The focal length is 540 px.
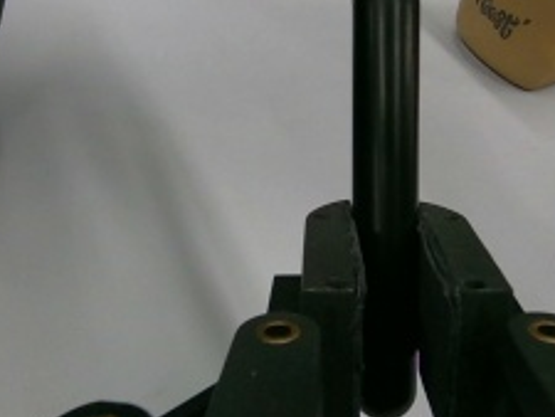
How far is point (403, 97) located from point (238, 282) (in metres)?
0.140

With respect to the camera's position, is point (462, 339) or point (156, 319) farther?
point (156, 319)

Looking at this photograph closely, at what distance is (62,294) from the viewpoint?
0.205 meters

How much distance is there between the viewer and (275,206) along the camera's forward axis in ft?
0.772

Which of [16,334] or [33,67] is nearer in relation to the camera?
[16,334]

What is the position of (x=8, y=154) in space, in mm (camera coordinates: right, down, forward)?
(-117, -24, 248)

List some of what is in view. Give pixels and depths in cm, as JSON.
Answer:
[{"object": "black handle", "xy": [386, 104], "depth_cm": 8.2}]

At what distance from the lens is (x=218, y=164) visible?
24.9cm

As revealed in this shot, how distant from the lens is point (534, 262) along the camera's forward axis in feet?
0.725

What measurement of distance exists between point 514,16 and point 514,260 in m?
0.138

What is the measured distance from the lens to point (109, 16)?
31.9 cm

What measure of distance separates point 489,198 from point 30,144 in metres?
0.211

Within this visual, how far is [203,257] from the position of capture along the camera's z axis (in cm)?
21.7

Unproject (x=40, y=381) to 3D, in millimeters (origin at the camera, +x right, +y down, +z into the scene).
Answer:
(-77, 57, 185)

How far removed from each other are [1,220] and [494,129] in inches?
9.24

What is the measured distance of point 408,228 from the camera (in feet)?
0.276

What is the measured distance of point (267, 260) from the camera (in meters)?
0.217

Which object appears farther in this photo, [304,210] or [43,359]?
[304,210]
